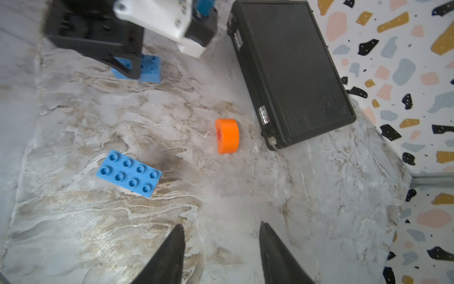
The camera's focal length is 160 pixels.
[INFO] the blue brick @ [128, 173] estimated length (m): 0.06
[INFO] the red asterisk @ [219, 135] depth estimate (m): 0.29
